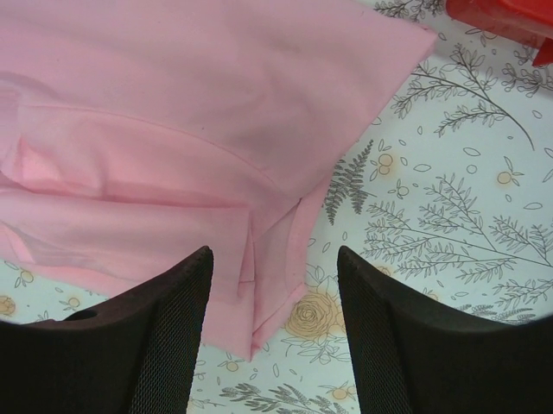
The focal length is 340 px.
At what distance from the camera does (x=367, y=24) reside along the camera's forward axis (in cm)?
18.1

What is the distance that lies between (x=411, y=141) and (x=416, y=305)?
15.7 cm

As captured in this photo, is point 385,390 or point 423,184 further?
point 423,184

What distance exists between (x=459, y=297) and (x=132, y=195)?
0.242 metres

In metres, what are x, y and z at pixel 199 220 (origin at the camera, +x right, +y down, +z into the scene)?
(-0.053, 0.007, 0.234)

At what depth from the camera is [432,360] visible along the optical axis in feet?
0.187

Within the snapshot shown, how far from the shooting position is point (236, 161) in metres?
0.223

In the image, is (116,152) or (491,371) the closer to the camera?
(491,371)

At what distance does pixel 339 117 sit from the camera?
0.207 metres

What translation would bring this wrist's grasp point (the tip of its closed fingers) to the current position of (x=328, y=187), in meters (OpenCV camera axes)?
(0.036, -0.034, 0.076)

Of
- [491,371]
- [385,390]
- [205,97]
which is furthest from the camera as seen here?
[205,97]

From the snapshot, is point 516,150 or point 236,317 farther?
point 236,317

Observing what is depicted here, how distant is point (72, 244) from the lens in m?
0.225

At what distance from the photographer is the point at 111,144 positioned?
0.730ft

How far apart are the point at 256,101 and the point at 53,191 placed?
0.502ft

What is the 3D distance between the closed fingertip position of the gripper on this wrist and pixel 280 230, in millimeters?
86

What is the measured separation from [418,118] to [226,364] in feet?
0.749

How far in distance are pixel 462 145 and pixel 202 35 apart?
6.89 inches

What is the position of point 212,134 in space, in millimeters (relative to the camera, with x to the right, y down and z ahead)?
(-42, -49, 219)

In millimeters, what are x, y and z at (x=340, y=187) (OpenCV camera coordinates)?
(42, -15, 225)

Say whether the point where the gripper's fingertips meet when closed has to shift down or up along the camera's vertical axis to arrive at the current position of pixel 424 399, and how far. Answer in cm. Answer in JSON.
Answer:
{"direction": "down", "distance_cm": 1.8}

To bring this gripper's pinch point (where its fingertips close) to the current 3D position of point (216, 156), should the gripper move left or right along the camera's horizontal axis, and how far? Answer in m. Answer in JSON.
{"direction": "left", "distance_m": 0.038}

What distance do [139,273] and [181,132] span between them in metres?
0.107

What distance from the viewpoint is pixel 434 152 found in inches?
8.50

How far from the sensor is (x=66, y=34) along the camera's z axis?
204mm

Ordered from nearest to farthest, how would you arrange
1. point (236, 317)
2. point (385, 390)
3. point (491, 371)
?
1. point (491, 371)
2. point (385, 390)
3. point (236, 317)

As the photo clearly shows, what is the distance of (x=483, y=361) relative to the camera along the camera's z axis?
48 millimetres
